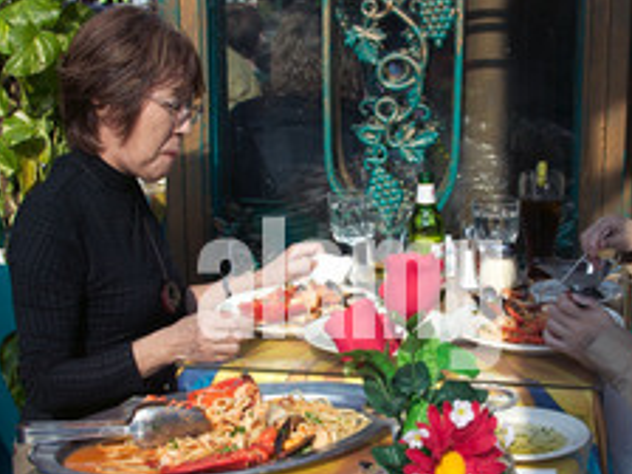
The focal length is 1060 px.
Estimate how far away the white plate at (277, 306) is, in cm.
247.8
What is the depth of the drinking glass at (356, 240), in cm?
280.9
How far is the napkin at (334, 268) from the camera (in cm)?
288.5
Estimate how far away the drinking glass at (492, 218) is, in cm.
292.2
